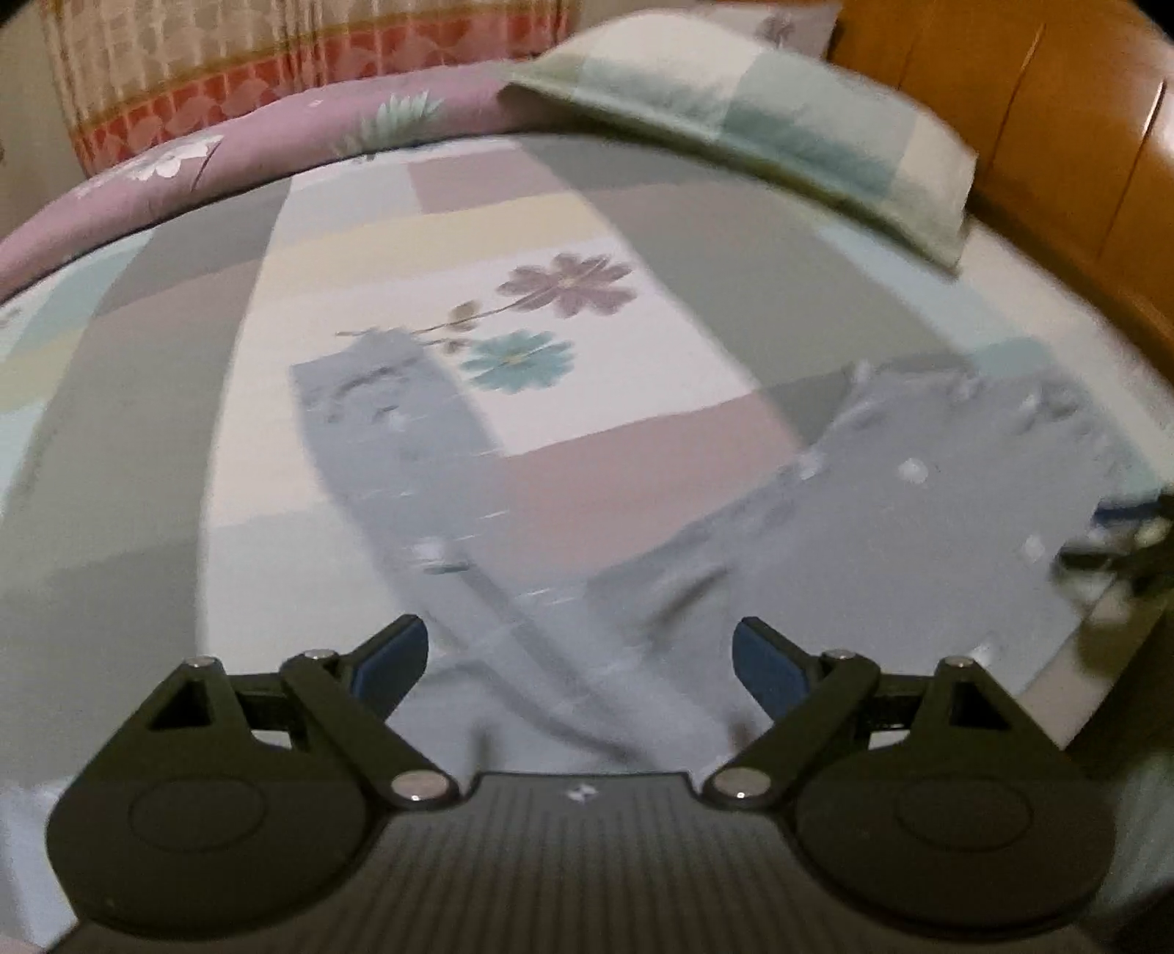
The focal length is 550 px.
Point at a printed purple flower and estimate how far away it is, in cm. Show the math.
Location: (577, 282)
Edges: (501, 285), (613, 285)
Size in pixels = 613 - 501 = 112 px
Actual size: about 9.0 cm
Distance from the camera = focal length * actual size / size in pixels = 550 * 9.0 / 112 = 44.2 cm
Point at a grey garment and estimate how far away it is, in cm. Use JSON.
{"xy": [605, 674], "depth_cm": 21.7}
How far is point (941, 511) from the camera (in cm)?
27.7
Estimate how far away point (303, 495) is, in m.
0.271
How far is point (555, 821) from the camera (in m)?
0.052
